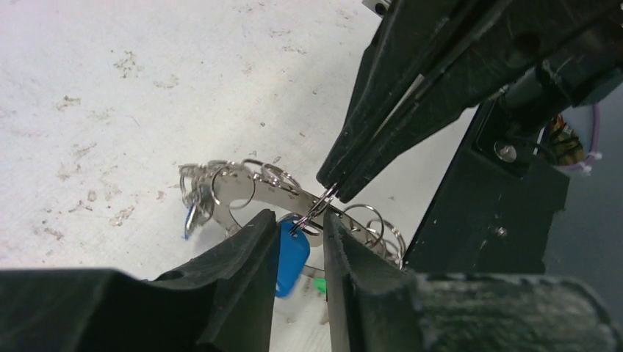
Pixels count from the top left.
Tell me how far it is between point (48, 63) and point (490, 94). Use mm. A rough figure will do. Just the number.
401

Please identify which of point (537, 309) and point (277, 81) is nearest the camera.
point (537, 309)

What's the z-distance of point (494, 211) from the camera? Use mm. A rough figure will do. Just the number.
348

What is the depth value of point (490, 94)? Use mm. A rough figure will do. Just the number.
102

